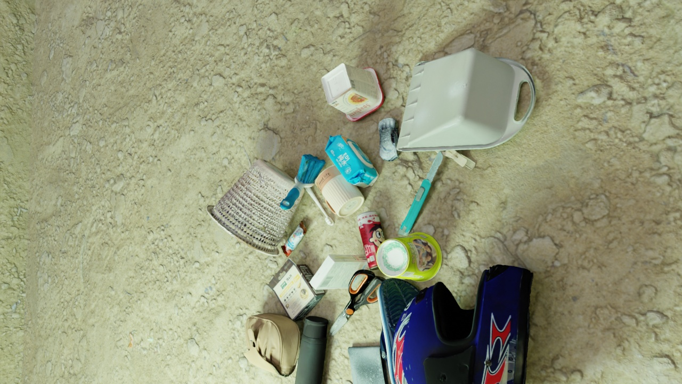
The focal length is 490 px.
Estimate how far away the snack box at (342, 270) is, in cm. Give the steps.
Edges: (309, 282), (366, 258)
Actual size parallel to the image plane ≈ 14.3 cm
Apparent size = √((366 − 309)² + (282 − 258)²) = 62 px
Depth = focal length × actual size / apparent size = 490 × 14.3 / 62 = 113.0 cm
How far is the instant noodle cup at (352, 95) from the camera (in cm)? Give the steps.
Edges: (323, 91), (382, 91)
Actual size parallel to the image plane ≈ 14.3 cm
Apparent size = 382 − 323 = 59 px
Depth = focal length × actual size / apparent size = 490 × 14.3 / 59 = 118.8 cm
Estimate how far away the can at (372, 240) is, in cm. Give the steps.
Edges: (363, 212), (377, 267)
Actual size parallel to the image plane ≈ 13.3 cm
Apparent size = √((377 − 363)² + (267 − 212)²) = 57 px
Depth = focal length × actual size / apparent size = 490 × 13.3 / 57 = 114.3 cm
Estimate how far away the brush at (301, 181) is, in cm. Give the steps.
Edges: (312, 155), (286, 210)
Actual size parallel to the image plane ≈ 14.5 cm
Apparent size = √((312 − 286)² + (210 − 155)²) = 61 px
Depth = focal length × actual size / apparent size = 490 × 14.5 / 61 = 116.5 cm
